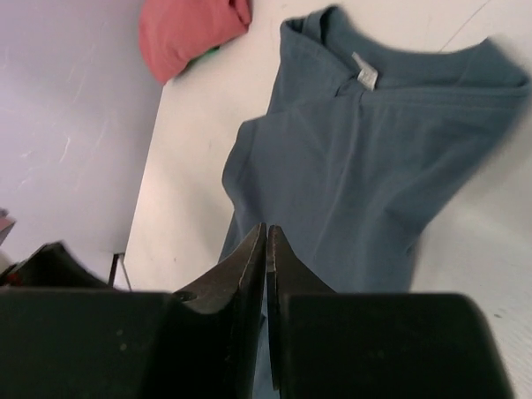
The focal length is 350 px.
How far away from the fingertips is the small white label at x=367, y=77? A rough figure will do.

7 inches

